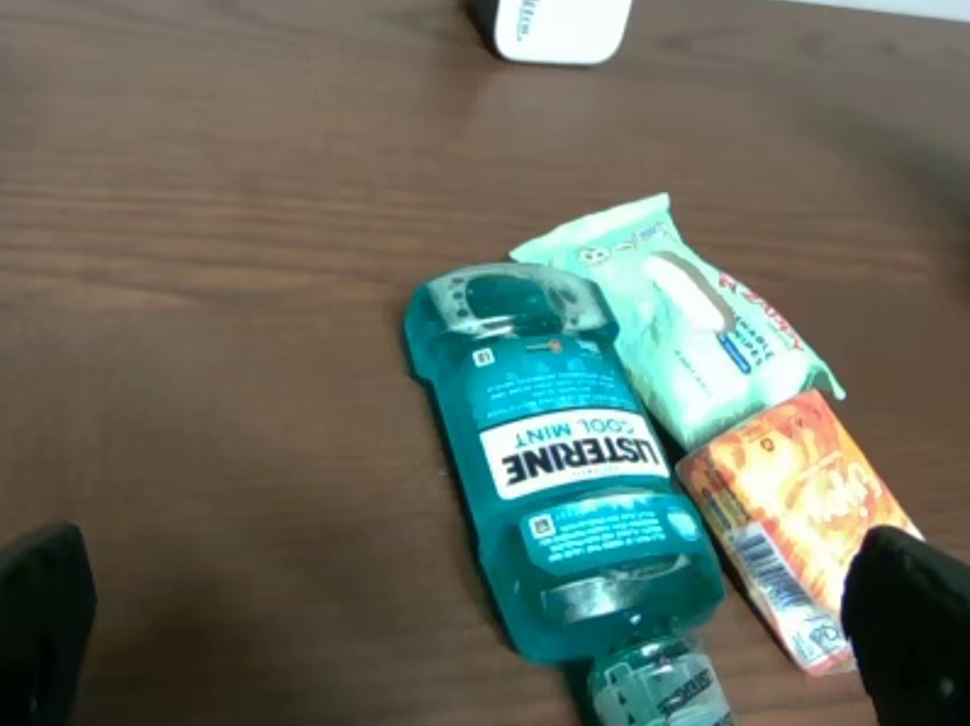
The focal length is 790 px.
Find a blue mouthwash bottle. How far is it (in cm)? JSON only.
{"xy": [595, 549], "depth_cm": 21.2}
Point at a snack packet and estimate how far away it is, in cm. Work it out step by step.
Location: (790, 495)
Opposite edges: (743, 580), (885, 485)
Apparent span = √((885 − 743)² + (580 − 485)²) = 171 px
Real span ≈ 5.3 cm
Distance from the camera = focal length × real span ÷ apparent span = 790 × 5.3 ÷ 171 = 24.5 cm
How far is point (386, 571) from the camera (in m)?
0.236
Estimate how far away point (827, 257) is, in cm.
40.9
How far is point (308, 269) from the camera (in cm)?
32.0
